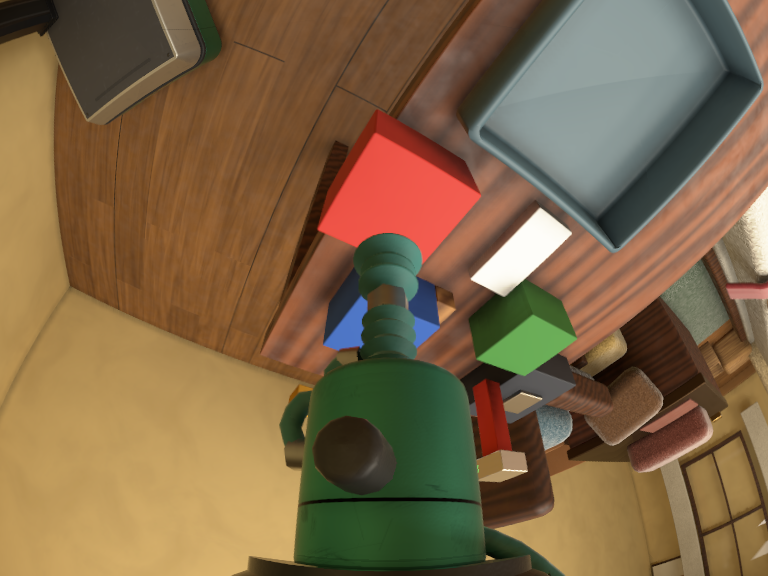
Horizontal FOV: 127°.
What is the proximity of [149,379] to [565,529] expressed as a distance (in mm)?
3482

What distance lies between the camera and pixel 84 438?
1142mm

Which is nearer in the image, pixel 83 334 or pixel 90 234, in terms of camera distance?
pixel 90 234

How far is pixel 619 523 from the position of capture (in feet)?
8.786

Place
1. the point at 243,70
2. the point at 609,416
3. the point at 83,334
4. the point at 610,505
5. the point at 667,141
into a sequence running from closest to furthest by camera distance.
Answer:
1. the point at 667,141
2. the point at 243,70
3. the point at 609,416
4. the point at 83,334
5. the point at 610,505

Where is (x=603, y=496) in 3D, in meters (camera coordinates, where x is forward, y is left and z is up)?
(2.848, -2.474, -2.350)

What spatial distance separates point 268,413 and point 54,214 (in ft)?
5.334

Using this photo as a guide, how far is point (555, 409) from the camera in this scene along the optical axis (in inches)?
45.51

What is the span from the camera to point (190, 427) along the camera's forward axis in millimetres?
1535

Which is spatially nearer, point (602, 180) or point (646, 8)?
point (646, 8)

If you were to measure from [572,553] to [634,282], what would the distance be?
324.9 centimetres

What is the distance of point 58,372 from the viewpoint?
1.227 meters

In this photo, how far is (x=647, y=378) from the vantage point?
45.78 inches

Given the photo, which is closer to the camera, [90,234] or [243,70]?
[243,70]

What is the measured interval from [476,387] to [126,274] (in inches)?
70.55

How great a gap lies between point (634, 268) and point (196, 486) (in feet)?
6.243

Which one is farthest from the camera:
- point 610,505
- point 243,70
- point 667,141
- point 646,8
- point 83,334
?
point 610,505

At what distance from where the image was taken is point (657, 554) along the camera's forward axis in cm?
242.5

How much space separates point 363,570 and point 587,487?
4103 mm

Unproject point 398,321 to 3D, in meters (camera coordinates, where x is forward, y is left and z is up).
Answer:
(0.095, -0.004, -0.009)

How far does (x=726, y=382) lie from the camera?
8.644 feet

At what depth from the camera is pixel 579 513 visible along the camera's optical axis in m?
2.516

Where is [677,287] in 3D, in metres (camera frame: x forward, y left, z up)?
(1.483, -1.683, 0.003)
